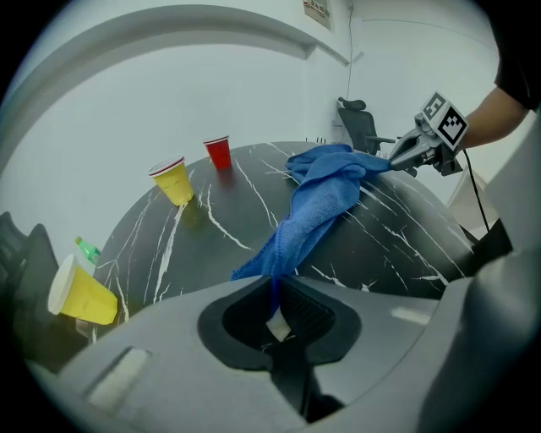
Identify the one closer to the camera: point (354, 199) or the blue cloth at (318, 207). blue cloth at (318, 207)
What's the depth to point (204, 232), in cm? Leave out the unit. 16.7
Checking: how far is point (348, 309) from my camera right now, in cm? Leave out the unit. 4.9
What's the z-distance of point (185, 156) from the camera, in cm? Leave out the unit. 60.3
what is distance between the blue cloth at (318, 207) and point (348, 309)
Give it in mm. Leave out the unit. 108
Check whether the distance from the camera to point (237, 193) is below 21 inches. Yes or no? Yes
